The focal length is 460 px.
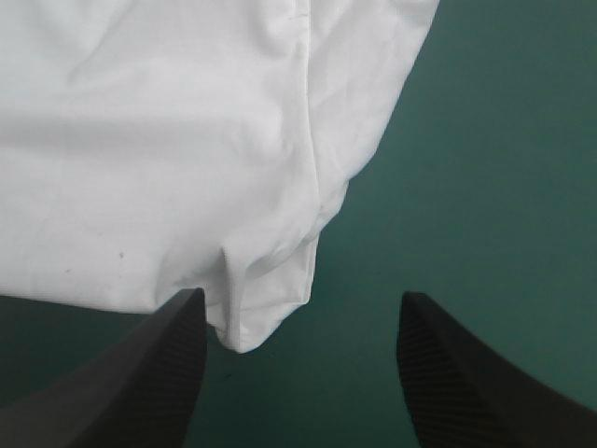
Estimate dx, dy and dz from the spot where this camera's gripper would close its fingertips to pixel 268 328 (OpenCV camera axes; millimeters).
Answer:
(-17, 36, 127)

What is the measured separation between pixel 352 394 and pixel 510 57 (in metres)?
0.218

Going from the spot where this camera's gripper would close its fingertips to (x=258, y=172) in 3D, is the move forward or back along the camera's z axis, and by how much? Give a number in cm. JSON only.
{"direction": "forward", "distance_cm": 12.5}

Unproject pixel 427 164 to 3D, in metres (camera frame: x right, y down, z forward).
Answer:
(0.076, -0.022, 0.271)

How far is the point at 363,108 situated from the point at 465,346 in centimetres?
18.9

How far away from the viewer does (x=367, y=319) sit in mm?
264

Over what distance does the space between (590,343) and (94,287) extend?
0.283 meters

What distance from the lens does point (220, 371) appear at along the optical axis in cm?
25.6

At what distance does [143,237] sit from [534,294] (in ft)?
0.738

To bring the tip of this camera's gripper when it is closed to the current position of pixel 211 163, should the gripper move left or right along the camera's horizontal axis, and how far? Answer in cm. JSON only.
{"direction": "left", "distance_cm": 4.8}

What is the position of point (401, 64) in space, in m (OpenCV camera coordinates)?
(0.059, -0.078, 0.264)

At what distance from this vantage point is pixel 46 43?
0.812 ft

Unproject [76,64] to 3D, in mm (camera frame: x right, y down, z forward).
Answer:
(-118, -73, 247)

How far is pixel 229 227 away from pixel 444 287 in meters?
0.129

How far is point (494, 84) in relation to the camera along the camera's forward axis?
27.6 centimetres

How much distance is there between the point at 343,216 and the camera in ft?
0.875

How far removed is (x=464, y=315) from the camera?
26.8 centimetres

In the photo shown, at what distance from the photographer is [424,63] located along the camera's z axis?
27.3cm

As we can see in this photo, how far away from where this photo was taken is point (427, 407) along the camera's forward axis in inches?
3.93

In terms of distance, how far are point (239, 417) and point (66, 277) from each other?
11.9 centimetres

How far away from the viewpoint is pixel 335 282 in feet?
0.864

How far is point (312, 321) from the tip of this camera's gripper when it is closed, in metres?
0.143
